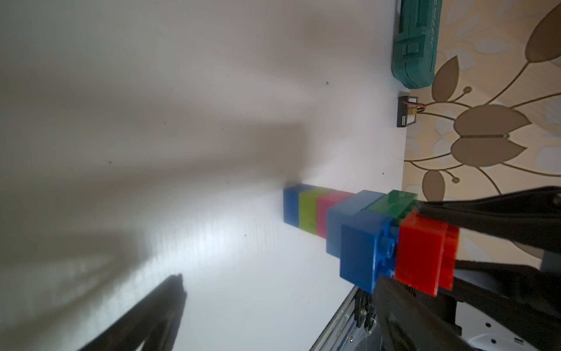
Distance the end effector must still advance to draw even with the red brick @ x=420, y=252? About 0.015 meters, forward only.
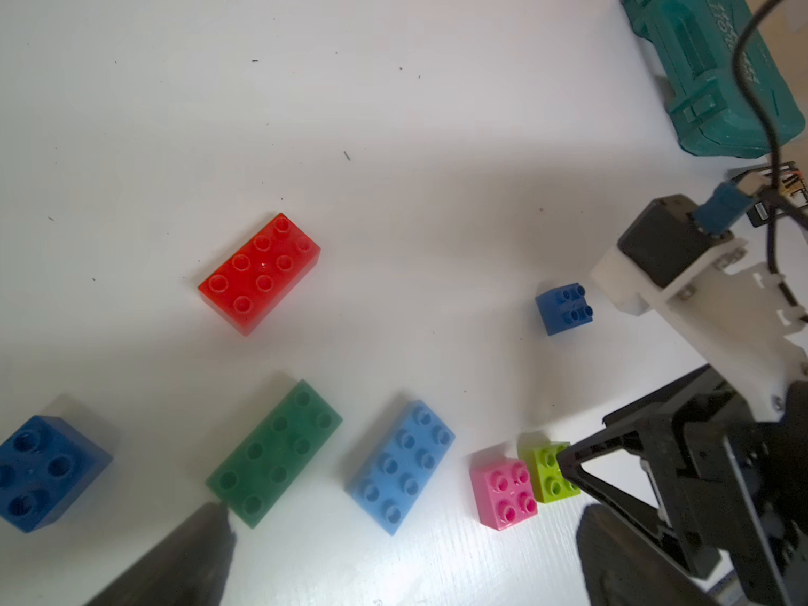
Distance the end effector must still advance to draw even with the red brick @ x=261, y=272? About 0.130 meters, forward only.
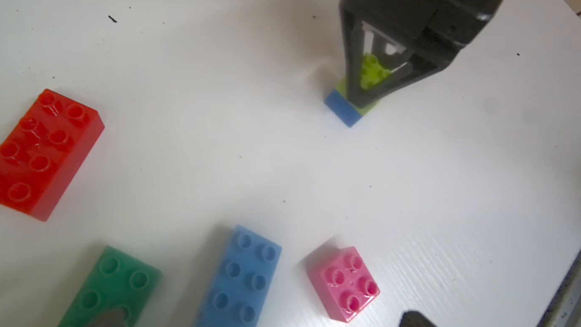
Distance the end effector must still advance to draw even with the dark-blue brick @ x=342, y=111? About 0.165 meters, forward only.
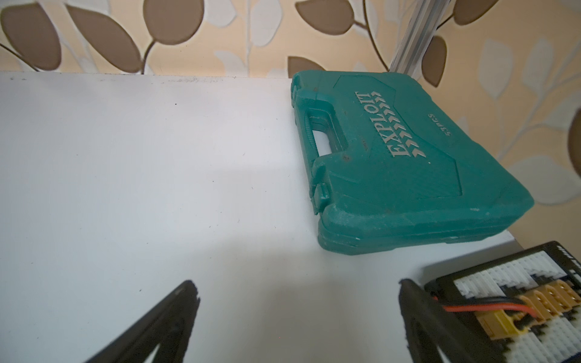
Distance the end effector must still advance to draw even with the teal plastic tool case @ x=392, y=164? About 0.111 meters, forward only.
